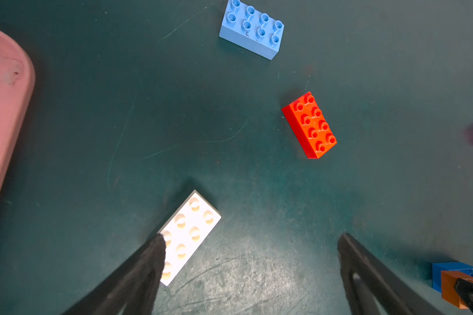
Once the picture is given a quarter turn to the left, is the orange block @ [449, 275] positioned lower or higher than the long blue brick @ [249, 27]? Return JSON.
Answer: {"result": "higher"}
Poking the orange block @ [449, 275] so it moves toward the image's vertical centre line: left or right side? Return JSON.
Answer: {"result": "right"}
